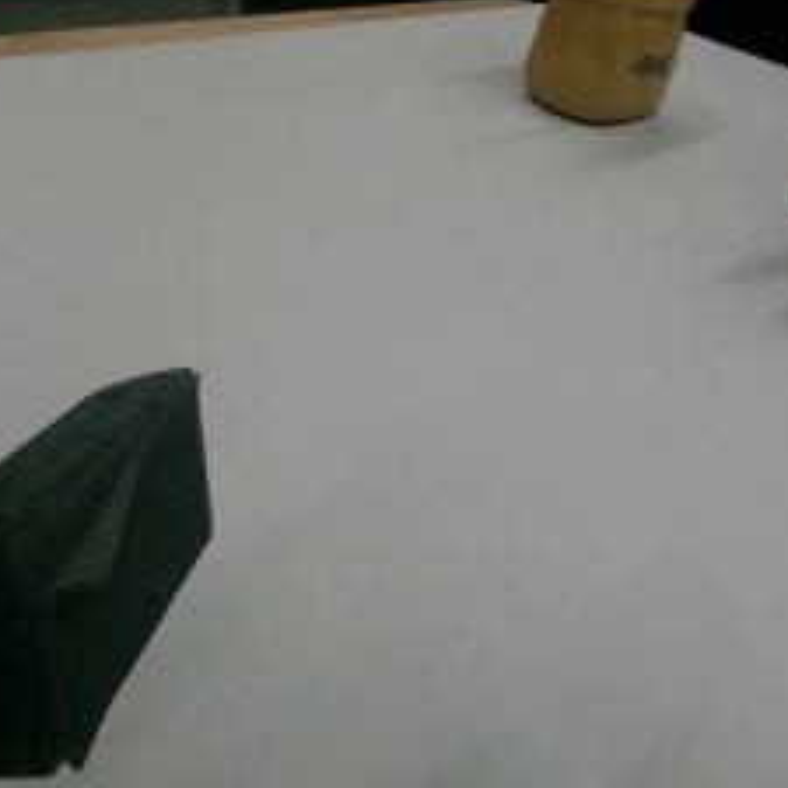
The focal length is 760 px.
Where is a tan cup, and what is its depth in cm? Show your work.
Location: (604, 50)
Opposite edges: (546, 10), (679, 54)
Size in the image = √((679 - 546)² + (54 - 10)²) = 140 px
Physical size ≈ 7.5 cm
Depth = focal length · physical size / size in the image = 760 · 7.5 / 140 = 40.7 cm
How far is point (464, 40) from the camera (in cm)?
51.5
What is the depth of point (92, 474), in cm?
7.1
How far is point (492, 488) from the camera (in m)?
0.192
